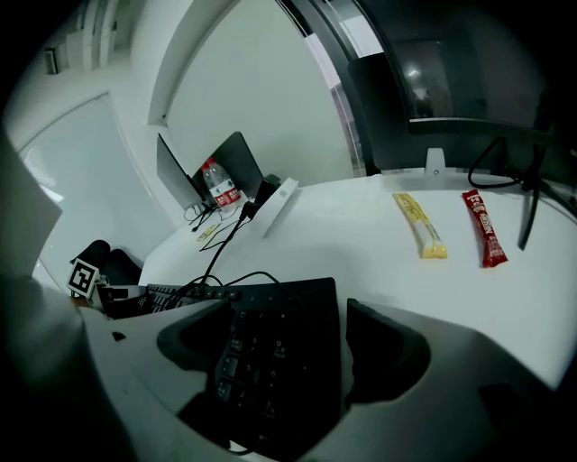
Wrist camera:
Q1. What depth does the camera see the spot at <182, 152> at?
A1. Close to 0.899 m.

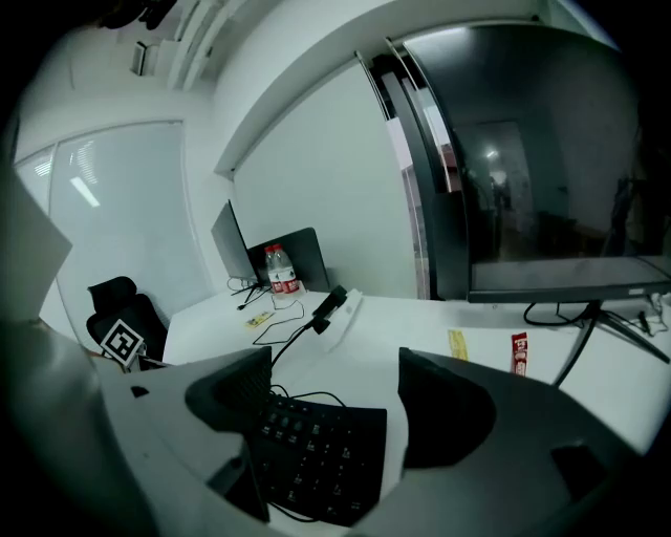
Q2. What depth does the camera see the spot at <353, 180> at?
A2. Close to 0.564 m.

